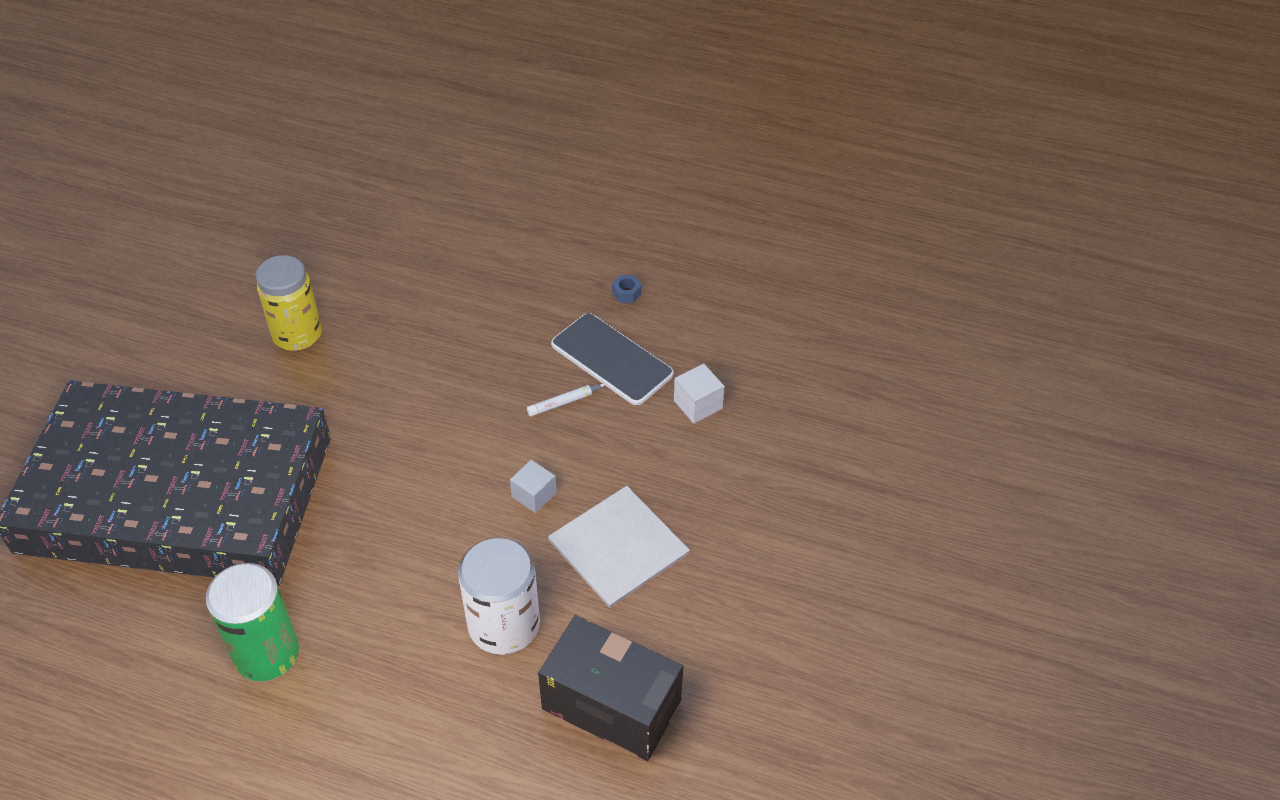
1. How far off is the block @ x=533, y=486 from whoever took this picture? In feet, please.
4.8
2. How far back from the lens is the jar @ x=288, y=302? In feet, please.
5.1
3. Along the viewing direction, how far away is the nut @ x=626, y=294? In feet, please.
5.5
4. Tell me the depth offset from the box @ x=611, y=687 to the spot at pixel x=473, y=502. In feet, please.
0.7
5. does the camera sit more than 10 feet from the spot at pixel x=603, y=492
Answer yes or no.
No.
6. What's the camera's distance to the spot at pixel x=1108, y=494? In feet, please.
5.0
